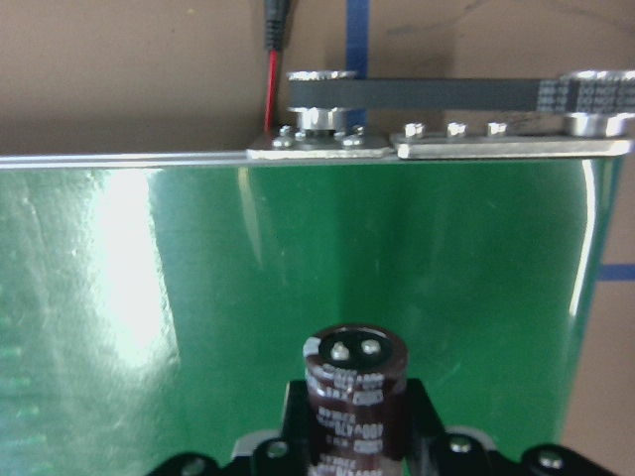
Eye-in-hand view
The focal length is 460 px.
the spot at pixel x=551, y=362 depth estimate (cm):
17.8
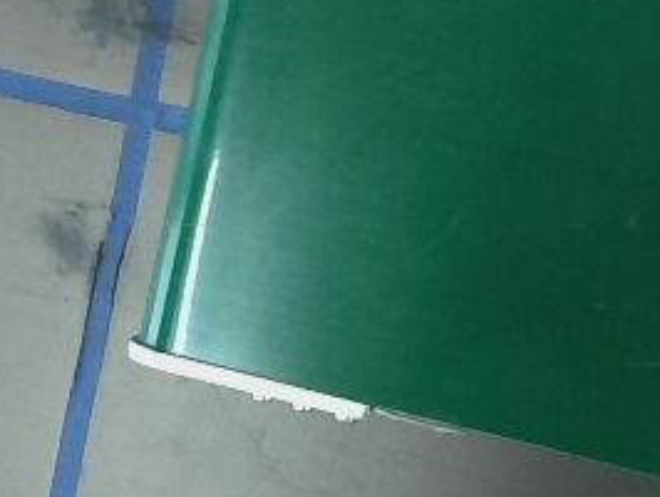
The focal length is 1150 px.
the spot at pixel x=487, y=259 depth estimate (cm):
36.5
